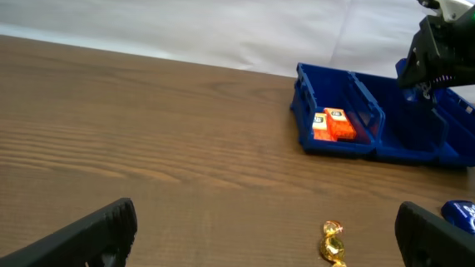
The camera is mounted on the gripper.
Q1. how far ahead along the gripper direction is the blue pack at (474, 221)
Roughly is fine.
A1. 16 cm

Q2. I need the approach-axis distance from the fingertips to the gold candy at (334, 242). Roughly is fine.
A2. 12 cm

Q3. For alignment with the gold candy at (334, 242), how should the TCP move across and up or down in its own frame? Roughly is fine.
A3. right by 7 cm, down by 15 cm

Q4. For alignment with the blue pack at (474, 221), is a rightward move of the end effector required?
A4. yes

